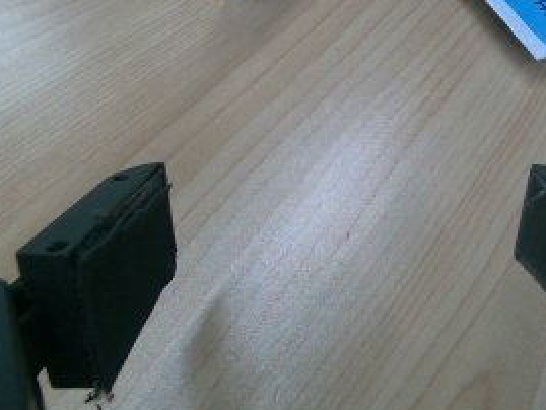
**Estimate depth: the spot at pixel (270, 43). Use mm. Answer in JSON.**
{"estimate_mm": 182}

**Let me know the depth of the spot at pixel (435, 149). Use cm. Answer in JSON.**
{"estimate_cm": 15.2}

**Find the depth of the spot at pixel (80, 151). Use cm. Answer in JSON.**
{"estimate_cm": 16.0}

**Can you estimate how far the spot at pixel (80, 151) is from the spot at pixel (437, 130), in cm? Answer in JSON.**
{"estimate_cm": 12.7}

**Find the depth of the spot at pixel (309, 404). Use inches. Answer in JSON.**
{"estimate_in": 4.6}

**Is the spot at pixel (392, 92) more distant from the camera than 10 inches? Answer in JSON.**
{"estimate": false}

